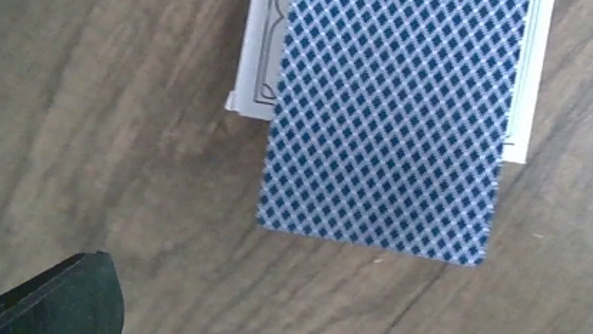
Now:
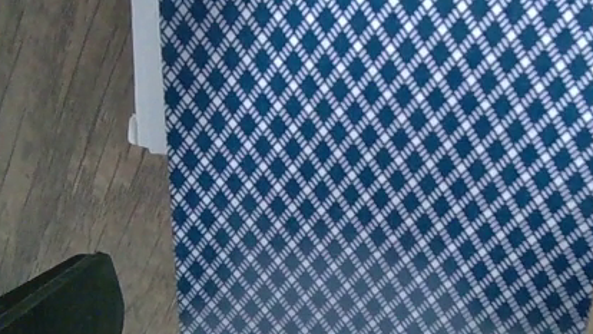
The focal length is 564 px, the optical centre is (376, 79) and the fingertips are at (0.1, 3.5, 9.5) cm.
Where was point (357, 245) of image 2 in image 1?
[368, 175]
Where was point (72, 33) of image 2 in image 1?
[186, 46]
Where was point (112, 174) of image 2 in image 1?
[191, 143]
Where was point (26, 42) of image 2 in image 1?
[153, 49]
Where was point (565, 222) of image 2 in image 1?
[478, 167]
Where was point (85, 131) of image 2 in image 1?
[179, 111]
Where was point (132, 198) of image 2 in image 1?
[201, 162]
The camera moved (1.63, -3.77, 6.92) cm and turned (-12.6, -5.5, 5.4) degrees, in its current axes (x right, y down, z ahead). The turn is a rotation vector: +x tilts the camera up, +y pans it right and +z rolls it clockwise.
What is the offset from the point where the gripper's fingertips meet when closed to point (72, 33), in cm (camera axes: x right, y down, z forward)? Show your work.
Match in image 1: (186, 46)
Lens distortion: small
With the camera's turn undone = (186, 46) rotated by (12.6, 5.5, -5.4) degrees = (231, -63)
Disparity in x = 231 - 72 = 159 px
Pixels from centre = 231 - 376 = -145 px
Depth = (focal length * move right - pixels from centre * move ahead) / disparity = (564 * 1.63 - (-145) * 6.92) / 159 = (919.32 - (-1003.4)) / 159 = 1922.72 / 159 = 12.1 cm
Right of the camera = (x - centre x) * depth / focal length = (72 - 376) * 12.1 / 564 = -6.5 cm
Down from the camera = (y - centre y) * depth / focal length = (33 - 79) * 12.1 / 564 = -1.0 cm
Offset = (right, down, depth) - fingertips = (-6.5, -1.0, 12.1) - (0.1, 3.5, 9.5) = (-6.6, -4.5, 2.6) cm
Would closing now pinch that exact spot? no
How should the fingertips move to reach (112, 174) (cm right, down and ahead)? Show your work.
Match in image 1: (191, 143)
Lens distortion: small
With the camera's turn undone = (191, 143) rotated by (12.6, 5.5, -5.4) degrees = (251, 33)
Disparity in y = 33 - 174 = -141 px
Pixels from centre = 33 - 79 = -46 px
Depth = (focal length * move down - pixels from centre * move ahead) / disparity = (564 * (-3.77) - (-46) * 6.92) / (-141) = (-2126.28 - (-318.32)) / (-141) = -1807.96 / (-141) = 12.8 cm
Right of the camera = (x - centre x) * depth / focal length = (112 - 376) * 12.8 / 564 = -6.0 cm
Down from the camera = (y - centre y) * depth / focal length = (174 - 79) * 12.8 / 564 = 2.2 cm
Offset = (right, down, depth) - fingertips = (-6.0, 2.2, 12.8) - (0.1, 3.5, 9.5) = (-6.1, -1.3, 3.3) cm
Would closing now pinch that exact spot? no
